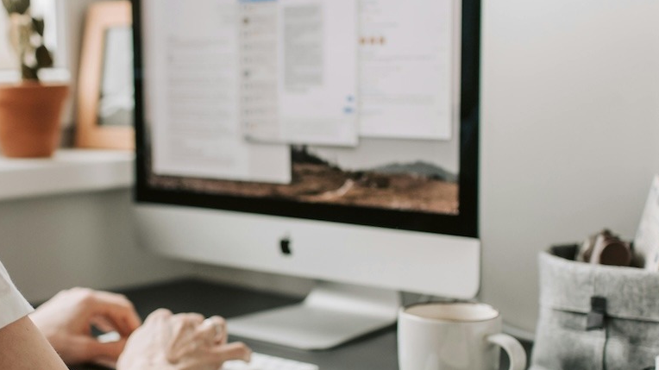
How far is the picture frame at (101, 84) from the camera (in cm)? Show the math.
Edge pixels: (105, 0), (104, 149)
Actual size ≈ 26.4 cm
Apparent size = √((105 − 104)² + (149 − 0)²) = 149 px
Focal length ≈ 1070 px
Depth = focal length × actual size ÷ apparent size = 1070 × 26.4 ÷ 149 = 189.6 cm
